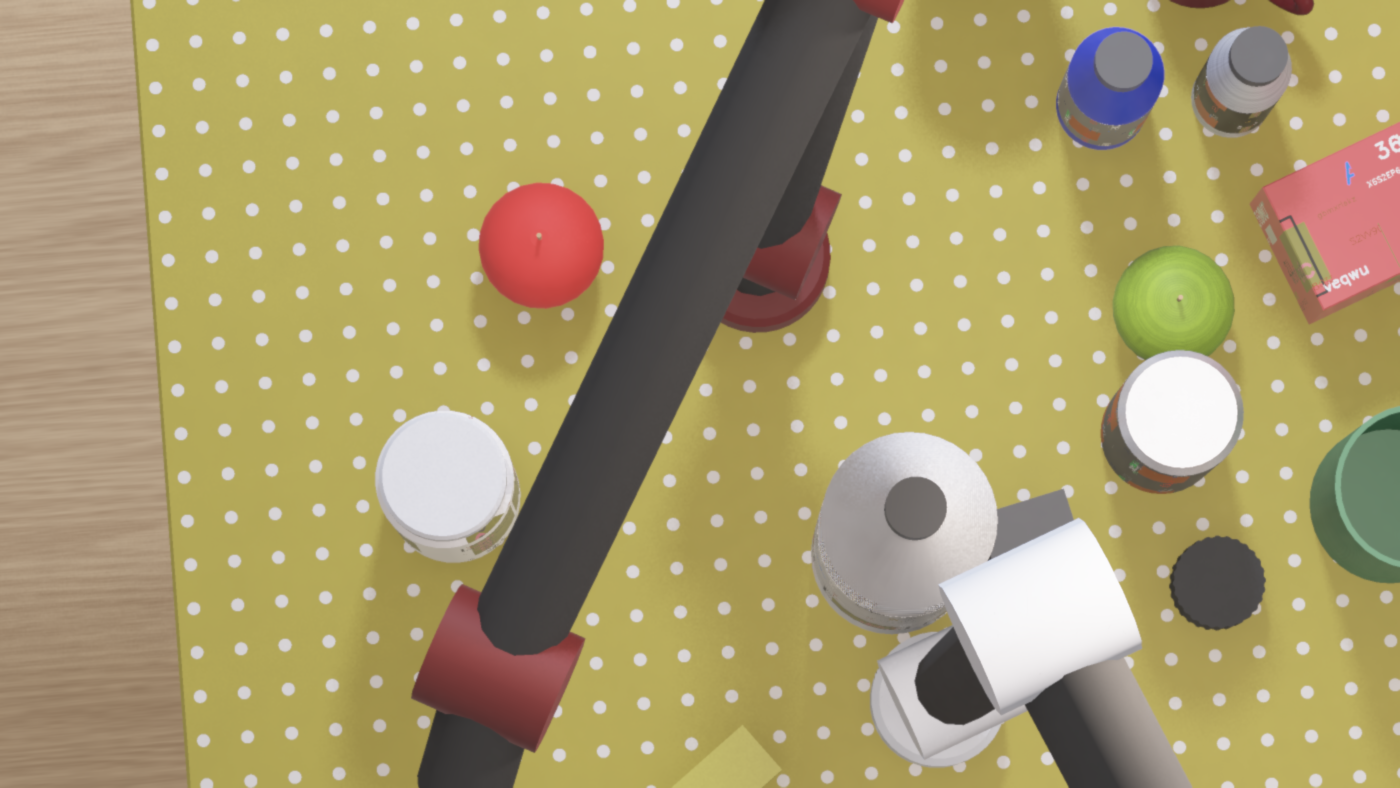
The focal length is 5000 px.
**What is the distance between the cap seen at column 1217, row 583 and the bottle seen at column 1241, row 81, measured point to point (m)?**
Approx. 0.28 m.

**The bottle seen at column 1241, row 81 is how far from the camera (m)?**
Approx. 2.63 m.

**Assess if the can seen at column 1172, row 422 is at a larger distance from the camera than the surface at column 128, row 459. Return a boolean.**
False

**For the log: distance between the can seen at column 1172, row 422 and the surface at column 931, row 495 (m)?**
Approx. 0.24 m.

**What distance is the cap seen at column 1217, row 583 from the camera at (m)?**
Approx. 2.70 m.

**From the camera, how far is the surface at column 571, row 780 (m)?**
Approx. 2.72 m.

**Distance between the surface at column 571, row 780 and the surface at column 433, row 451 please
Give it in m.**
Approx. 0.22 m.

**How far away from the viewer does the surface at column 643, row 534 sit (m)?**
Approx. 2.73 m.

